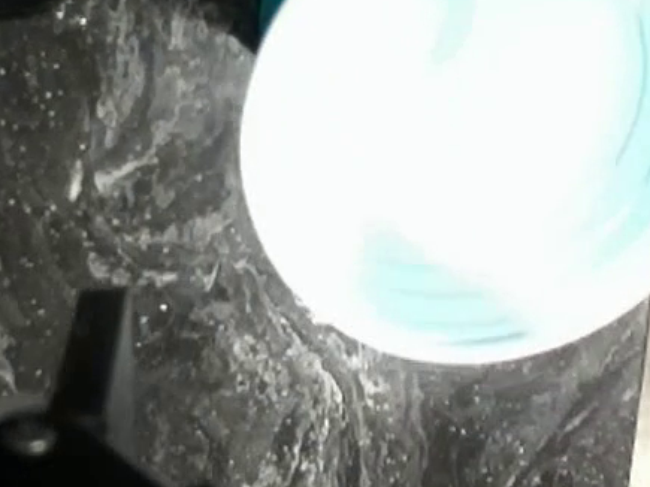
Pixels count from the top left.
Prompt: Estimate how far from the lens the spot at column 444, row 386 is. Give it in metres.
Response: 0.372 metres

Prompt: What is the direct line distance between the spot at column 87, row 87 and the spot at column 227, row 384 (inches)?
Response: 4.3 inches

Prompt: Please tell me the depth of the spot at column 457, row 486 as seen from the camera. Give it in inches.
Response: 15.4 inches

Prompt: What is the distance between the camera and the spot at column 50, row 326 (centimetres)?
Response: 33.9 centimetres

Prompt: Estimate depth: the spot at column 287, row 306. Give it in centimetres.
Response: 35.0 centimetres

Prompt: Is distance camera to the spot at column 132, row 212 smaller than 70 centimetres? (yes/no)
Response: Yes

